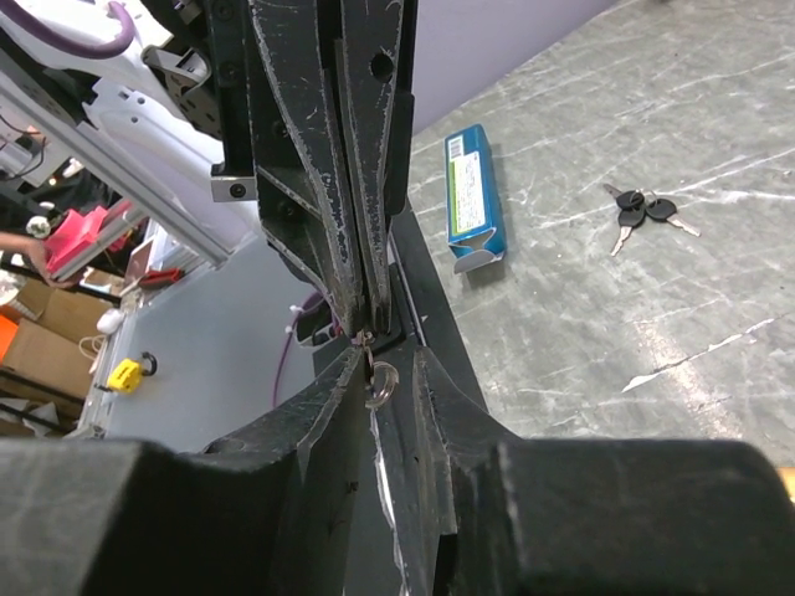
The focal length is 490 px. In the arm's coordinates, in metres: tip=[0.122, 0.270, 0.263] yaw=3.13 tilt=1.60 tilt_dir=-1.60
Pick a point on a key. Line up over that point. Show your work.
Key: at (630, 217)
Going straight down, the gripper lands at: (389, 356)
Gap right in the image: about 0.094 m
Gap up in the image: about 0.263 m
Image right, in the arm's axes = (cos(yaw), sin(yaw)) = (cos(3.13), sin(3.13)) = (-1.000, 0.012)
Image up, in the arm's axes = (-sin(yaw), cos(yaw)) = (-0.012, -1.000)
Move = gap right * image right + gap up * image up = 0.094 * (-1.000, 0.012) + 0.263 * (-0.012, -1.000) = (-0.097, -0.262) m
New position = tip + move = (0.122, 0.270) + (-0.097, -0.262) = (0.025, 0.008) m
Distance to move = sqrt((-0.097)^2 + (-0.262)^2) = 0.279 m
Lined up to begin with (within 0.02 m)? 0.279 >= 0.02, so no
